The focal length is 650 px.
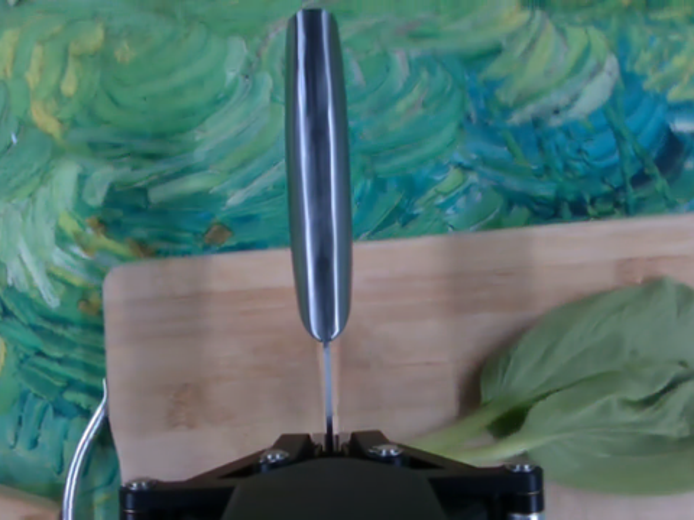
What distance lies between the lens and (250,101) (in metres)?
0.314

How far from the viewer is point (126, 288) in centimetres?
28.5

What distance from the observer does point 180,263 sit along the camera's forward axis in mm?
287

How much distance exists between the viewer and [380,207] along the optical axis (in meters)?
0.308

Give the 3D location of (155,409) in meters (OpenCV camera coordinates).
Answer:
(-0.082, 0.064, 0.279)

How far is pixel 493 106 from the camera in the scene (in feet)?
1.040

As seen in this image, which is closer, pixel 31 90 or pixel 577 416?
pixel 577 416

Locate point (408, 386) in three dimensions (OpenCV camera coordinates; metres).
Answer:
(0.026, 0.054, 0.281)

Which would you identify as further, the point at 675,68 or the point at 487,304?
the point at 675,68

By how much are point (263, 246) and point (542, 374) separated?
5.29 inches

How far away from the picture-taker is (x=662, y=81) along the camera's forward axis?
0.319 m

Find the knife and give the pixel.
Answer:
[318,174]

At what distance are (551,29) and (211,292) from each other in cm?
20.6

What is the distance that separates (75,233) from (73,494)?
0.116 meters

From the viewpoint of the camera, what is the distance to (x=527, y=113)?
31.7cm

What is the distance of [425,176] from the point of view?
311mm

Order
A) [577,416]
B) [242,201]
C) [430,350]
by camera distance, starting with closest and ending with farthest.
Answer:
[577,416] → [430,350] → [242,201]

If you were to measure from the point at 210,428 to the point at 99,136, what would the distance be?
147 millimetres
